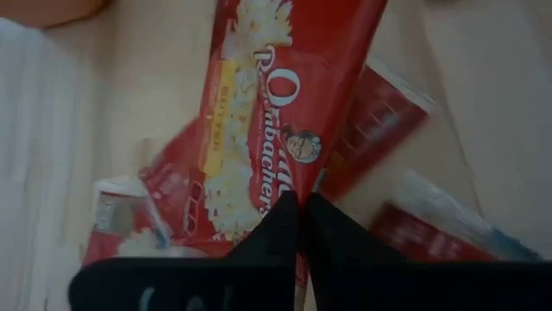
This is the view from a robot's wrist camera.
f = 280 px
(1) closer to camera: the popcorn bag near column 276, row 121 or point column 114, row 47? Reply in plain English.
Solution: The popcorn bag near column 276, row 121, I think.
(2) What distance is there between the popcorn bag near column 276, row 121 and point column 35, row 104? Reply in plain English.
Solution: About 12.4 inches apart.
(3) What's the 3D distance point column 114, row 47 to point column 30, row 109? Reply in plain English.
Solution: Close to 4.8 inches.
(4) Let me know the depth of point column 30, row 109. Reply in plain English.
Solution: Somewhere near 11.5 inches.
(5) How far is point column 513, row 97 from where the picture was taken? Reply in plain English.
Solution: 5.6 inches or so.
